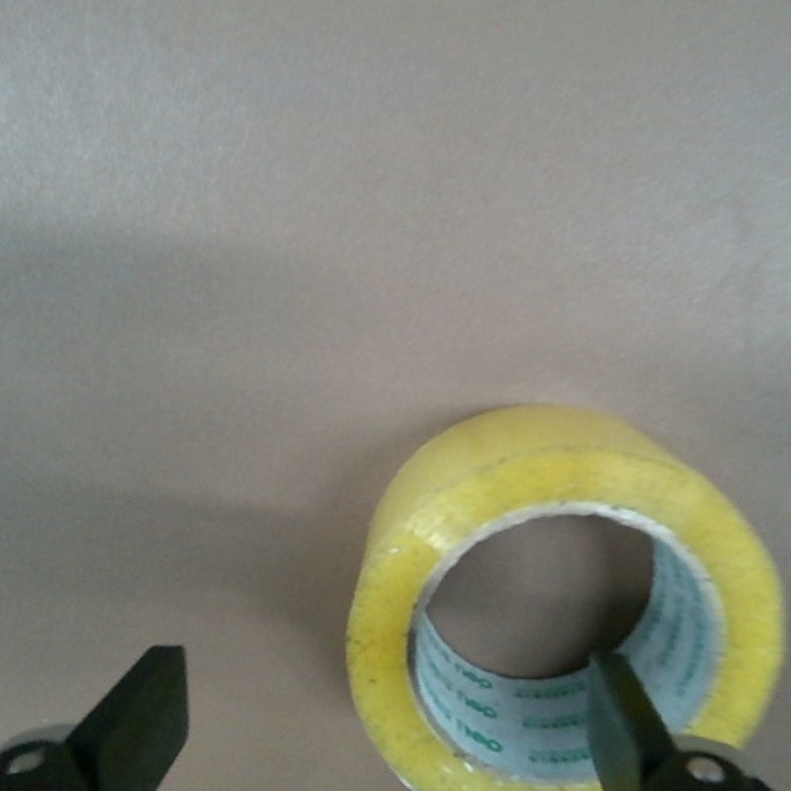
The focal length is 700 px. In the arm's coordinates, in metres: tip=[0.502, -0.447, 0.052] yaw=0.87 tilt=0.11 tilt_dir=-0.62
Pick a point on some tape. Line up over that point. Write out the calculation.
Tape: at (566, 609)
Where the gripper would land: (391, 667)
Error right in the image: about 0.053 m
Error up in the image: about -0.009 m (measured parallel to the ground, though from here the point appears above the landing spot)
Image right, in the arm's axes = (cos(yaw), sin(yaw)) = (cos(0.87), sin(0.87)) = (0.645, 0.764)
Image up, in the arm's axes = (-sin(yaw), cos(yaw)) = (-0.764, 0.645)
Move = error right * image right + error up * image up = 0.053 * (0.645, 0.764) + (-0.009) * (-0.764, 0.645) = (0.041, 0.035) m
Target = tip + move = (0.502, -0.447) + (0.041, 0.035) = (0.543, -0.412) m
Length of the move = sqrt(0.041^2 + 0.035^2) = 0.054 m
Lined up to begin with (within 0.02 m)? 0.054 >= 0.02, so no
